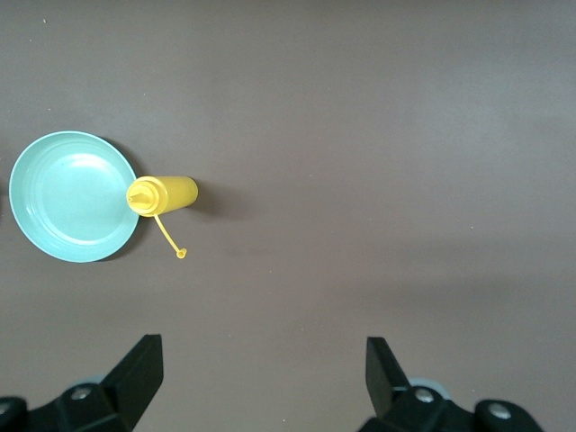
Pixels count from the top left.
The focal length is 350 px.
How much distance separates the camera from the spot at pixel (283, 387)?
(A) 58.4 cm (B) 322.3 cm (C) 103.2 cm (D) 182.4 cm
A
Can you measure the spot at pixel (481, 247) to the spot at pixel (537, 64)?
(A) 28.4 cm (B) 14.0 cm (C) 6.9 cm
A
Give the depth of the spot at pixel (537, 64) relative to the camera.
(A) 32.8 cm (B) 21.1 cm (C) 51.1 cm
C
